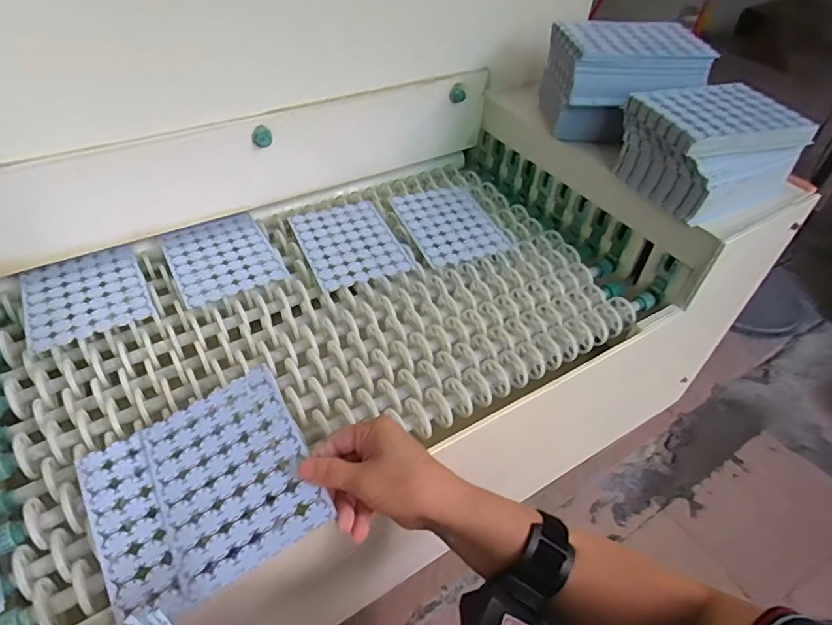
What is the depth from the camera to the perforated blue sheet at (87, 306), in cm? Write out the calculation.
Edge pixels: (23, 320), (146, 280)
True span parallel to the image plane: about 14.1 cm
Span in pixels = sqrt((146 - 23)^2 + (320 - 280)^2) = 129 px
Focal length: about 510 px
Depth = focal length * true span / span in pixels = 510 * 14.1 / 129 = 55.7 cm
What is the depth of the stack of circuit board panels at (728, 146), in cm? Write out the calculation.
Edge pixels: (622, 128), (819, 128)
True span parallel to the image plane: about 22.3 cm
Span in pixels = 819 - 622 = 197 px
Depth = focal length * true span / span in pixels = 510 * 22.3 / 197 = 57.7 cm
